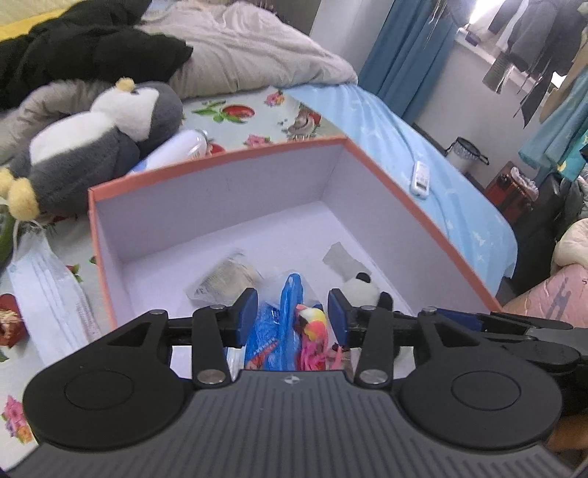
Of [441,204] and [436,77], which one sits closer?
[441,204]

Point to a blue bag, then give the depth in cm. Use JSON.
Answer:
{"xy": [285, 324], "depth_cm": 23.2}

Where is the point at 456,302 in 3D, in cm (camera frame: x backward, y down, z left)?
(-27.1, 8.2, -18.8)

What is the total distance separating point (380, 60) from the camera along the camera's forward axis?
1.99 m

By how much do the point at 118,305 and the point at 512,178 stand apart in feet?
5.81

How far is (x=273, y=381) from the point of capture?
59 mm

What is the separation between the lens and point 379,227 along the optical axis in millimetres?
348

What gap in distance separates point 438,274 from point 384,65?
2.35 metres

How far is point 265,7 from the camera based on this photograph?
148.7 cm

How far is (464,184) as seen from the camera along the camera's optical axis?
633 mm

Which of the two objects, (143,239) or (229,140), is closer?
(143,239)

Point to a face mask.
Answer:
(48,283)

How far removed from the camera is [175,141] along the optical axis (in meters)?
0.35

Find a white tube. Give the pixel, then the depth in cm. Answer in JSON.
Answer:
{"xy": [173, 151], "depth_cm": 34.2}

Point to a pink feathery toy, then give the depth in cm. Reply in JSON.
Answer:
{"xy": [312, 331], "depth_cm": 23.1}

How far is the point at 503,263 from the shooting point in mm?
501

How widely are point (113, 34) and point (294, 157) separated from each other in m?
0.43

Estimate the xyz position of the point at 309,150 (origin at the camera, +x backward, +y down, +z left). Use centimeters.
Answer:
(-32.5, -9.8, -1.9)

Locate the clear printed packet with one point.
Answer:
(224, 279)

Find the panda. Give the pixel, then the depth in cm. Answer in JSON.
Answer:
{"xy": [362, 291], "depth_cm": 27.3}

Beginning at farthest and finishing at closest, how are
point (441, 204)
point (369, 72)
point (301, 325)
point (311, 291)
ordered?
1. point (369, 72)
2. point (441, 204)
3. point (311, 291)
4. point (301, 325)

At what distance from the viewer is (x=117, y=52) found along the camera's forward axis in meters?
0.33

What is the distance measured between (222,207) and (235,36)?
0.69 metres
